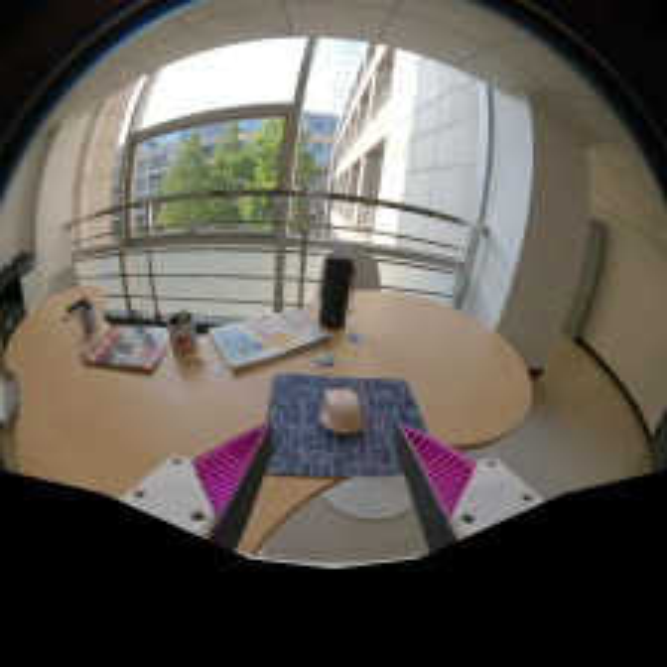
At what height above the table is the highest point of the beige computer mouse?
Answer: 5.2 centimetres.
